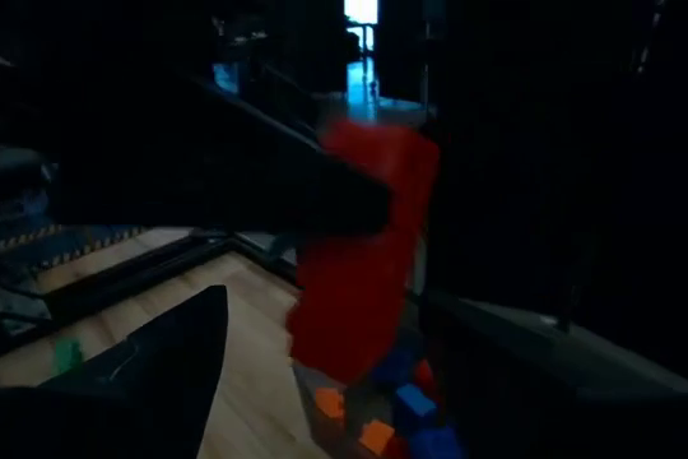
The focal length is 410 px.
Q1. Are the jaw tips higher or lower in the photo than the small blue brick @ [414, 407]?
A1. Higher

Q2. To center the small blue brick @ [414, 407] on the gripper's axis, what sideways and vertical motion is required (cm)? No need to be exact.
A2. Right 10 centimetres, then down 21 centimetres

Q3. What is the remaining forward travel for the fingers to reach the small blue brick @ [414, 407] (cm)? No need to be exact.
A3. 18 centimetres

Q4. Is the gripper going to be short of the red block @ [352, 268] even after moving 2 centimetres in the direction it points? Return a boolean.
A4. False

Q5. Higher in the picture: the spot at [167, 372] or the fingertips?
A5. The fingertips

